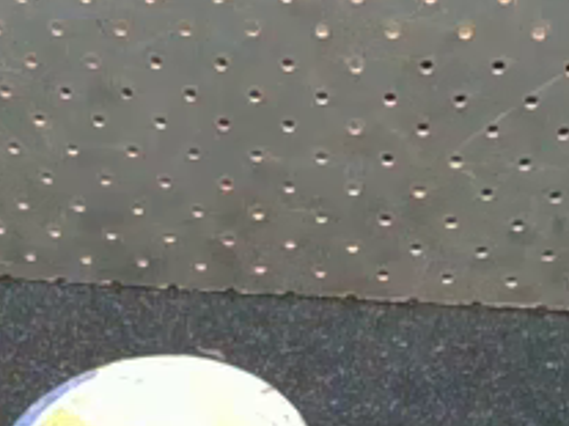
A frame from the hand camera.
Q: What's the range from the camera to the point at (482, 234)? (Unit: millimeters) No need to be exact.
A: 364 mm
Q: The point at (482, 234) to the point at (366, 116), how far? (Unit: millimeters) No need to be exact.
A: 67 mm
Q: Depth estimate for the point at (163, 339), please. (Unit: millimeters) No need to be exact.
A: 365 mm
Q: Could you estimate how much farther the point at (64, 276) is from the camera than the point at (399, 9)? (Unit: millimeters) No need to be exact.
A: 74 mm
Q: Compute the depth of the point at (366, 116) in camera coordinates. (Unit: millimeters) No need to be exact.
A: 348 mm
Q: distance camera the point at (34, 166)
(Unit: millimeters) No need to be exact.
A: 378 mm
Q: What distance is the point at (548, 59) from the camera at? (Unit: millimeters) No need to be exact.
A: 327 mm
